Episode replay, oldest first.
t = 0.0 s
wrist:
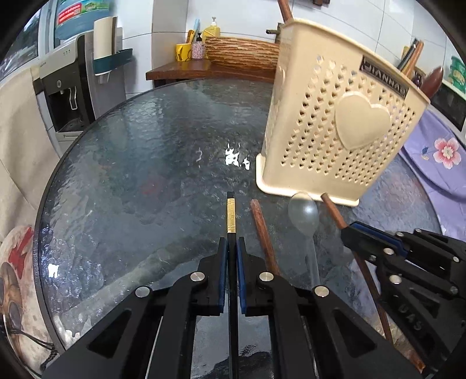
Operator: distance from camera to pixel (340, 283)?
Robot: Looks like 12.3 cm.
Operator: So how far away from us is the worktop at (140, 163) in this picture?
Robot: The worktop at (140, 163) sits about 19.2 cm away.
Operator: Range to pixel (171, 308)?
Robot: The depth is 5.9 cm.
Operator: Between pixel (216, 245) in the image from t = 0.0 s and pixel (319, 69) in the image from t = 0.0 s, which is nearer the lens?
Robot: That's pixel (319, 69) in the image from t = 0.0 s.
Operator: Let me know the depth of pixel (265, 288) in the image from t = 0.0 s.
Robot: Depth: 7.5 cm.
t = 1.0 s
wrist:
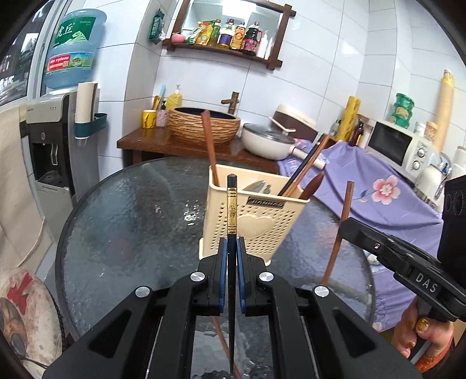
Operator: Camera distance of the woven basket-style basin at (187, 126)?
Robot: I'd estimate 74.3 cm.
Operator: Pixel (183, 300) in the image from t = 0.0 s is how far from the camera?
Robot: Its depth is about 6.5 cm.
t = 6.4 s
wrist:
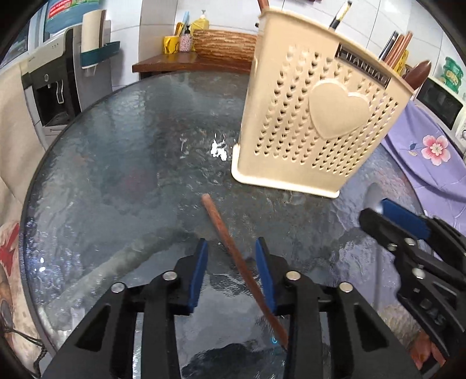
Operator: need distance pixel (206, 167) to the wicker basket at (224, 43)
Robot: About 60.7 cm.
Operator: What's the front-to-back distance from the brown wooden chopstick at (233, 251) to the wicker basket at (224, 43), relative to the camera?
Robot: Roughly 35.2 cm farther from the camera.
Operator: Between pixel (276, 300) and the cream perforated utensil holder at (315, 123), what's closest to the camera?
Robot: The closer one is pixel (276, 300).
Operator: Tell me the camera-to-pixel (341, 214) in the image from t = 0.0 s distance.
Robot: 17.3 cm.
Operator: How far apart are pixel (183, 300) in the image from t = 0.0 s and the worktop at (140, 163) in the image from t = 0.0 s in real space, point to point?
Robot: Roughly 17.7 cm in a straight line.
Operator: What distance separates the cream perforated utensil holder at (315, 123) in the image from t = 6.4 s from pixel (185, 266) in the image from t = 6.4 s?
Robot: Straight line: 13.3 cm.
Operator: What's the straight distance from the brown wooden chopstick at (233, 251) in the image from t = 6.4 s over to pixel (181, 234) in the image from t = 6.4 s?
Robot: Around 4.5 cm, point to point.
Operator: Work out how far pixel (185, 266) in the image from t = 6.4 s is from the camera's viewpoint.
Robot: Looks like 8.6 cm.
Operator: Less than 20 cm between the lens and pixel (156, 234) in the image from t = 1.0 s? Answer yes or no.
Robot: No.
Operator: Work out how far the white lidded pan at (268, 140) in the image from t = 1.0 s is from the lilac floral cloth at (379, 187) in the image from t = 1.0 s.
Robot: Straight line: 61.9 cm.
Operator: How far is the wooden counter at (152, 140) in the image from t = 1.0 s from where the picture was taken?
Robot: Around 76.4 cm.
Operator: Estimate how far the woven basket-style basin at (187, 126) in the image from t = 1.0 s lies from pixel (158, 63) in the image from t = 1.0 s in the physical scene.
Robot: I get 63.7 cm.
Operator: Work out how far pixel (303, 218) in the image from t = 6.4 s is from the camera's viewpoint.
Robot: I'd estimate 16.8 cm.
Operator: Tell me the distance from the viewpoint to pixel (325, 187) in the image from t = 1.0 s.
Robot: 78.5 cm or so.
